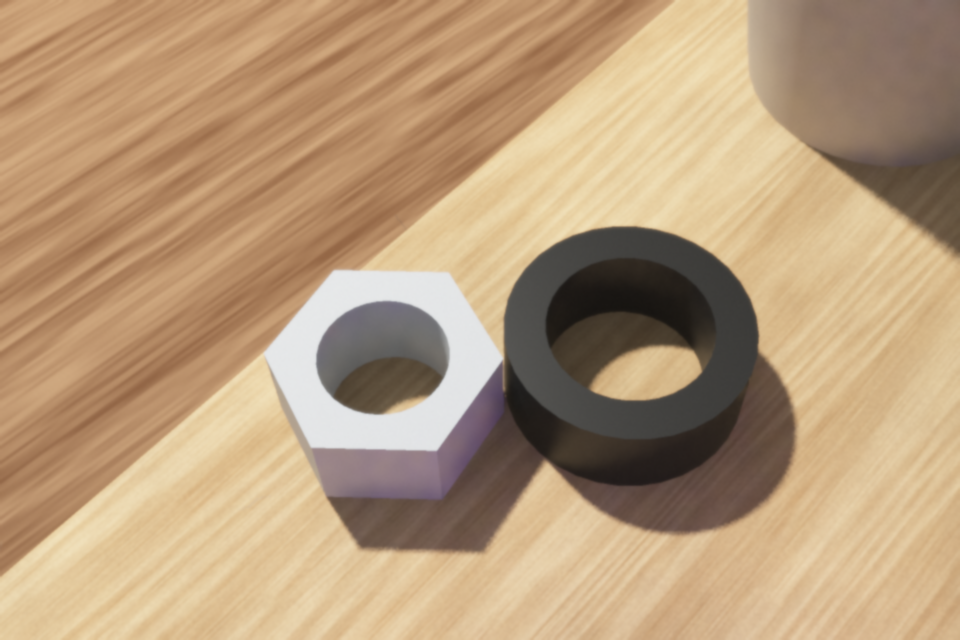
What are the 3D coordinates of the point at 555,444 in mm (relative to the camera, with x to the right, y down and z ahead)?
(14, 23, 228)

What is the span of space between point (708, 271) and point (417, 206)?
0.070m

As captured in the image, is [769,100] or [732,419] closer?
[732,419]

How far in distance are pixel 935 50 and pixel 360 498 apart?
0.140 m

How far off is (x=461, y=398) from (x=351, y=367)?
3.5cm

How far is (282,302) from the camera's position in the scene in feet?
0.847

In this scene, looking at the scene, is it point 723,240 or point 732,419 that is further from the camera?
point 723,240

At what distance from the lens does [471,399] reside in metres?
0.220

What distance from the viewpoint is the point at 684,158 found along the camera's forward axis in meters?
0.277

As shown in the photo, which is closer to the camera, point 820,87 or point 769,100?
point 820,87

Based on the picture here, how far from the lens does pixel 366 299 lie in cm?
23.3

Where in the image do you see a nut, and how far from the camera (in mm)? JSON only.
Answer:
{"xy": [366, 334], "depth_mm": 241}

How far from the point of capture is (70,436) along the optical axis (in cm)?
24.2

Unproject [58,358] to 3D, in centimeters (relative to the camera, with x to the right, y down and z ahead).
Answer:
(-8.7, 0.8, 25.2)

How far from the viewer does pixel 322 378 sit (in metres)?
0.234

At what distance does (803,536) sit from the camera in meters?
0.226

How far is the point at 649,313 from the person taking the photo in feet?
0.828

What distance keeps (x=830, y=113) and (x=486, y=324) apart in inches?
3.46
